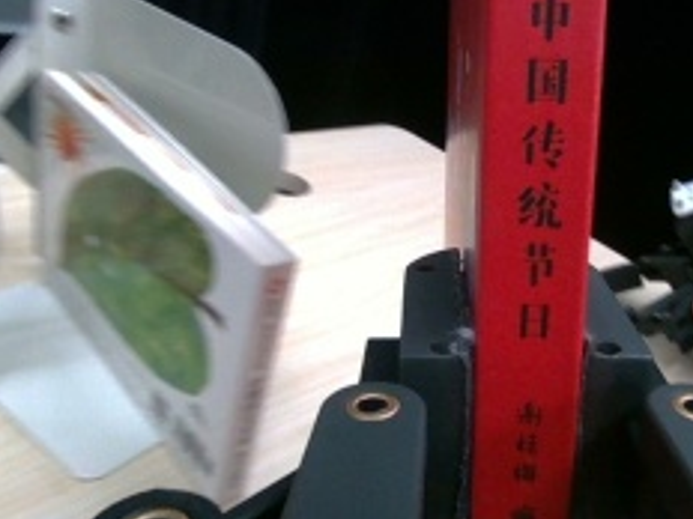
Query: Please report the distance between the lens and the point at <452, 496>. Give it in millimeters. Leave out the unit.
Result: 78
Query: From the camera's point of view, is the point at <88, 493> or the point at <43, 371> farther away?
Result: point at <43, 371>
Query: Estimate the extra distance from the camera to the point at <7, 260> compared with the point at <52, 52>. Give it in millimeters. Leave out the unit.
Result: 84
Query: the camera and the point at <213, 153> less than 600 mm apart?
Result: Yes
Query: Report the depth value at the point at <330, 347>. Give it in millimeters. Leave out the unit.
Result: 406
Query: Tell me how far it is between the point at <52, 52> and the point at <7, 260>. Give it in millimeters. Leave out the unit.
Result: 142
